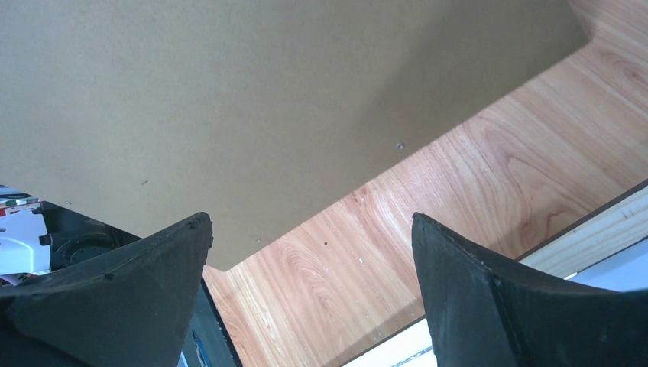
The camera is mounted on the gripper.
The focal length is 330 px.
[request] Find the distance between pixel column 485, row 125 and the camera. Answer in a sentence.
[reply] In this image, the depth of pixel column 485, row 125 is roughly 0.208 meters.
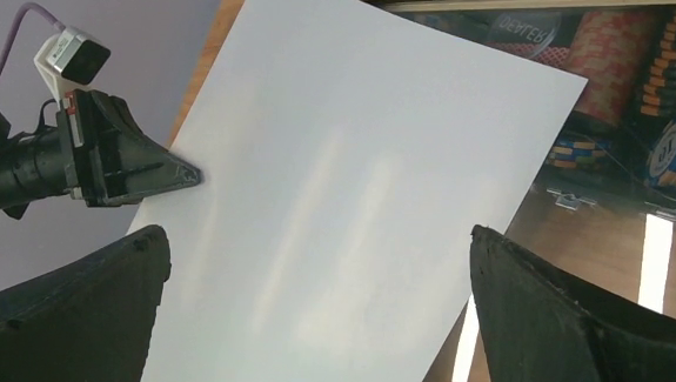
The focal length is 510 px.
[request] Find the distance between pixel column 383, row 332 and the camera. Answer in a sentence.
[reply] In this image, the depth of pixel column 383, row 332 is roughly 0.330 meters.
